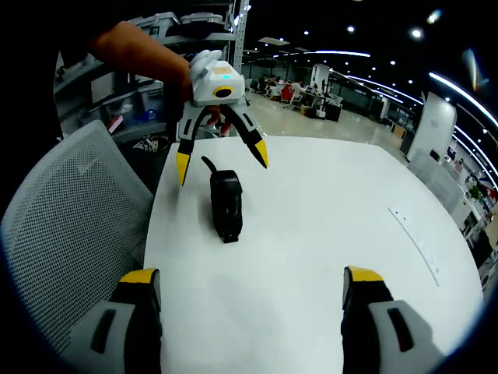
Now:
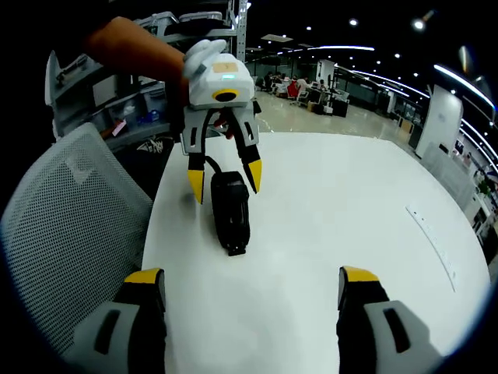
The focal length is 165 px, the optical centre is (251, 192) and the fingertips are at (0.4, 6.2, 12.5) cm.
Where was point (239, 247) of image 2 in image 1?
[232, 235]
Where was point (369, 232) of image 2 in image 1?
[354, 231]
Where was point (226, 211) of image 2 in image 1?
[223, 202]
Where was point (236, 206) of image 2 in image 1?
[232, 198]
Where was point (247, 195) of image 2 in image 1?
[241, 190]
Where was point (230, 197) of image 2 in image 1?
[227, 190]
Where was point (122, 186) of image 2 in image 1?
[126, 181]
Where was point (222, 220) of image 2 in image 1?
[219, 211]
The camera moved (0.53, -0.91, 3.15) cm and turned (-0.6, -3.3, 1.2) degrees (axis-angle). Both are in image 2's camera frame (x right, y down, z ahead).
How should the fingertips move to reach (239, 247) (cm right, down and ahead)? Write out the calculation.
Match in image 1: (232, 235)
Lens distortion: small
Corrected for the turn = (232, 235) rotated by (0.6, 3.3, -1.2) degrees = (242, 233)
Disparity in y = 233 - 247 = -14 px
Pixels from centre = 233 - 192 = 41 px
Depth = (focal length * move down - pixels from centre * move ahead) / disparity = (165 * (-0.91) - 41 * 3.15) / (-14) = (-150.15 - 129.15) / (-14) = -279.3 / (-14) = 19.9 cm
Right of the camera: about -1.6 cm
Down from the camera: about 6.9 cm
Offset = (right, down, depth) - fingertips = (-1.6, 6.9, 19.9) - (0.4, 6.2, 12.5) = (-2.0, 0.7, 7.4) cm
Would closing now pinch that exact spot? no
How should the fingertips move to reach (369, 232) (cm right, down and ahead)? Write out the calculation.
Match in image 1: (354, 231)
Lens distortion: too large to triangulate
Depth: about 24.1 cm
Right of the camera: about 21.9 cm
Down from the camera: about 7.3 cm
Offset = (right, down, depth) - fingertips = (21.9, 7.3, 24.1) - (0.4, 6.2, 12.5) = (21.5, 1.1, 11.6) cm
Would closing now pinch that exact spot? no
